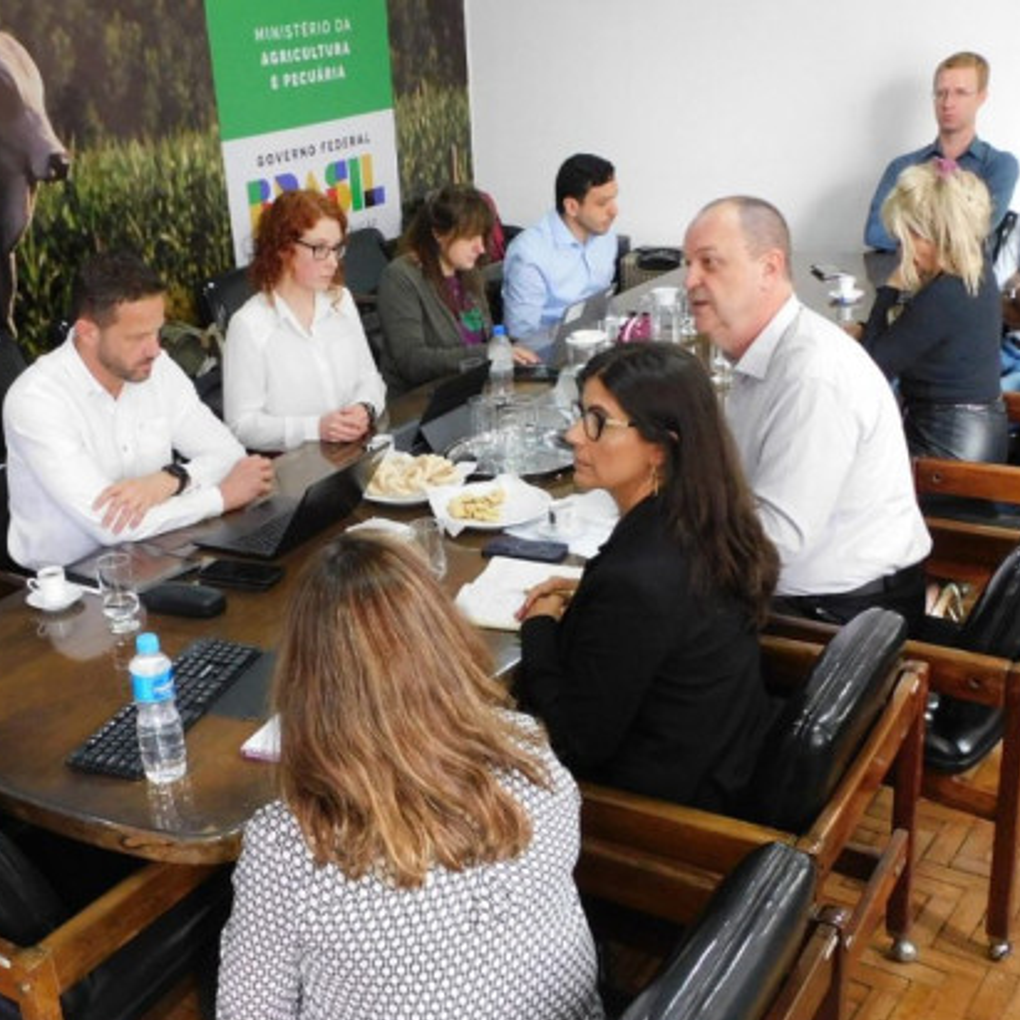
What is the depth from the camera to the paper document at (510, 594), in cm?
250.8
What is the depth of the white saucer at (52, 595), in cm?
259.5
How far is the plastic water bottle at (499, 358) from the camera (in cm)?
389.7
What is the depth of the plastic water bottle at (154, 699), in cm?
197.9
